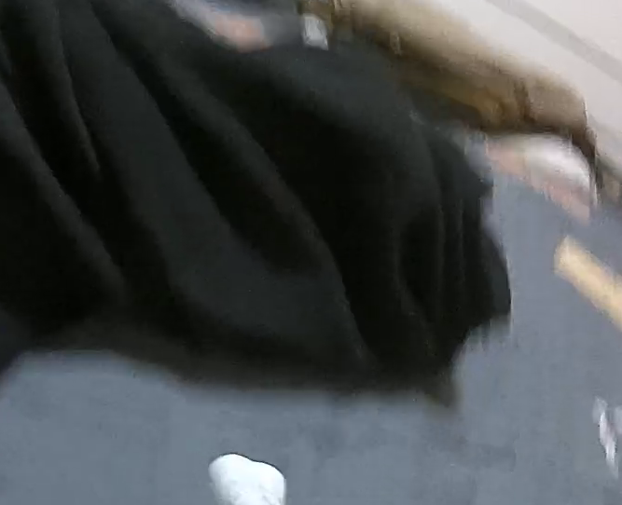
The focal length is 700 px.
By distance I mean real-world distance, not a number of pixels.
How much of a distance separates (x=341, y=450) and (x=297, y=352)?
4.6 cm

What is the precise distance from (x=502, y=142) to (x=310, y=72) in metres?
1.21

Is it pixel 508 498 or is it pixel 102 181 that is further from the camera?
pixel 508 498

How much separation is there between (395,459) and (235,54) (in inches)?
7.26

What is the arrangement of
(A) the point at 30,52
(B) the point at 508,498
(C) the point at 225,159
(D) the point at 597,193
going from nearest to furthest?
1. (A) the point at 30,52
2. (C) the point at 225,159
3. (B) the point at 508,498
4. (D) the point at 597,193

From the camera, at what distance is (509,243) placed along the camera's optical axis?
77.5 centimetres

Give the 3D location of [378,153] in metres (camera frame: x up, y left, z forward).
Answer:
(0.039, -0.026, 0.272)

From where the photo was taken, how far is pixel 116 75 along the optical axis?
9.04 inches

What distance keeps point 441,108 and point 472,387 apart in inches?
40.25

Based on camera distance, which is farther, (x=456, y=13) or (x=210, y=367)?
(x=456, y=13)

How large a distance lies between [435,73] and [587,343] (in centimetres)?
84.8

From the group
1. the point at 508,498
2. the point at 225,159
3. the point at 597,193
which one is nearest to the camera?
the point at 225,159

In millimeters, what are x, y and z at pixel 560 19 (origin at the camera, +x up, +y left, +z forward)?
(601, -613, 1593)

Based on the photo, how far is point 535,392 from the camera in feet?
1.46

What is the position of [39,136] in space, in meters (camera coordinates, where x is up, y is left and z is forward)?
(0.042, 0.091, 0.224)

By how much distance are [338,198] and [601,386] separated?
1.182 ft

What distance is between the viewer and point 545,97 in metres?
1.44

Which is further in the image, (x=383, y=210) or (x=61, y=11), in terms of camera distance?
(x=383, y=210)

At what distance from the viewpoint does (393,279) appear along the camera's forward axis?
290 mm

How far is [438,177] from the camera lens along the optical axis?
28.6cm

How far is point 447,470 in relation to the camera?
1.027 feet

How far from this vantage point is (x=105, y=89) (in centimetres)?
22.7

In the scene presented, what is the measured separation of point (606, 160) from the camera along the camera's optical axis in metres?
1.69
